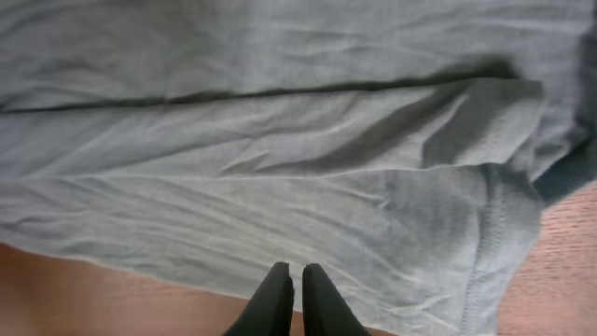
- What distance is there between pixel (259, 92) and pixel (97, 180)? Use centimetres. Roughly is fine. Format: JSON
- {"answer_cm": 14}
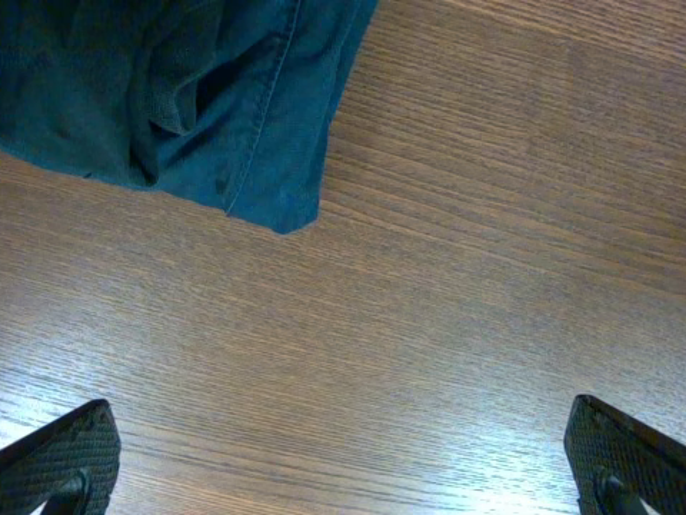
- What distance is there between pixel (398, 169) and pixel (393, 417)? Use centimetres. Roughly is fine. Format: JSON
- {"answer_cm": 13}
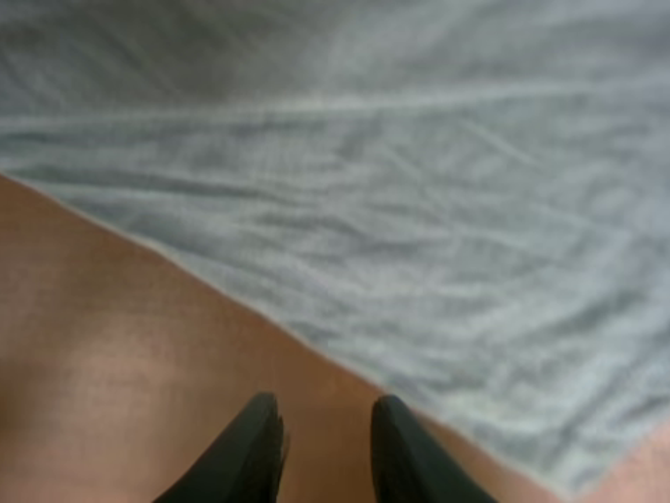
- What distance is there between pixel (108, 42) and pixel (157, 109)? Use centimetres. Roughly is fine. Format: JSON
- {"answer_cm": 3}
